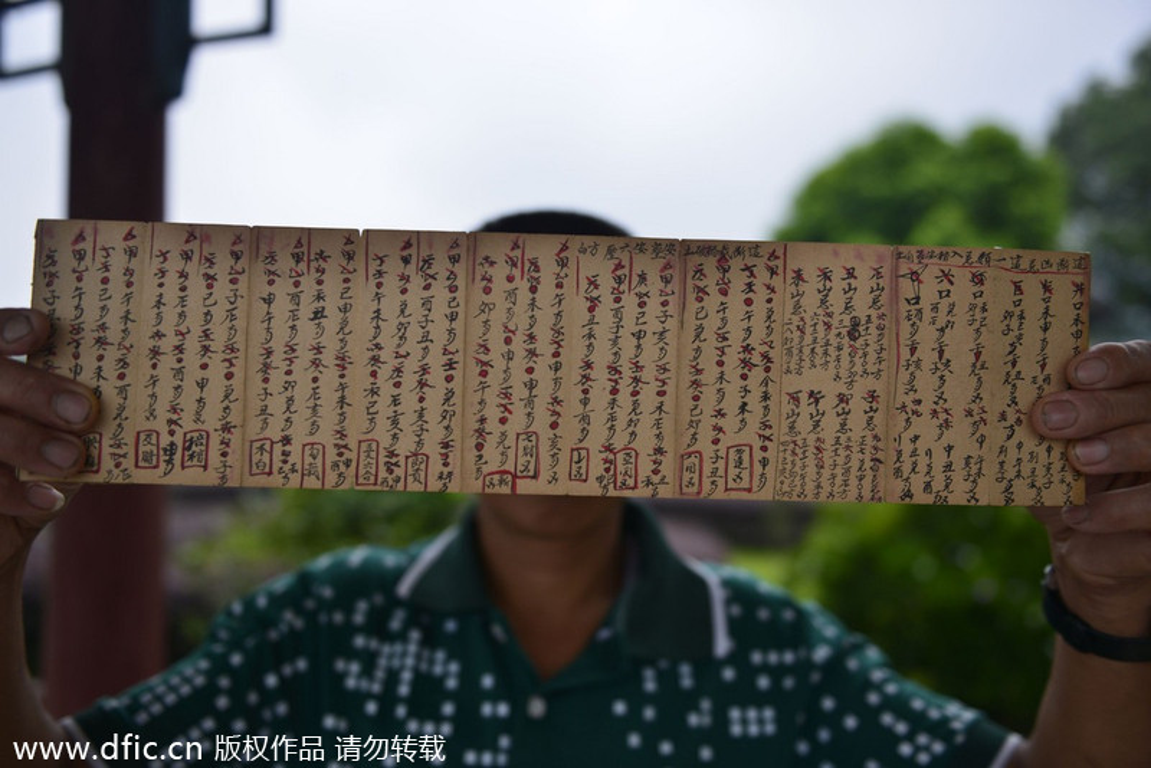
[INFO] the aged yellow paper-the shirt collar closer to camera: the aged yellow paper
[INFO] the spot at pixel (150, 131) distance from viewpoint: 27.6 inches
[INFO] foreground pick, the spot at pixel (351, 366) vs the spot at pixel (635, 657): the spot at pixel (351, 366)
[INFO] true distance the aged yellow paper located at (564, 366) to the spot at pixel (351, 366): 3.7 inches
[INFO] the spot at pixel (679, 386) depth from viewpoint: 18.5 inches
